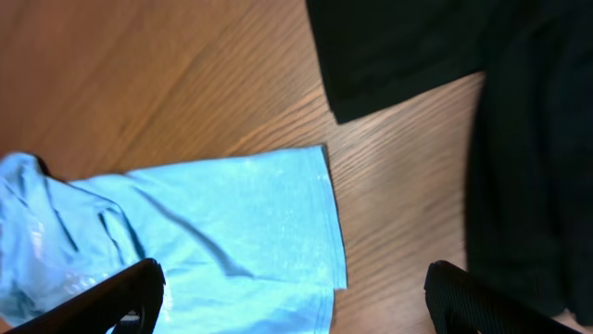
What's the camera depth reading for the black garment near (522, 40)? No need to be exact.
24 cm
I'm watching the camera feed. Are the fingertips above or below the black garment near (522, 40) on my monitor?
below
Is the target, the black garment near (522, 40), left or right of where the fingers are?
right
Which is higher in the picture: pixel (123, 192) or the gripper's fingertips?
pixel (123, 192)
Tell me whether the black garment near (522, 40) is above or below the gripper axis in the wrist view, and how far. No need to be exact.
up 6 cm
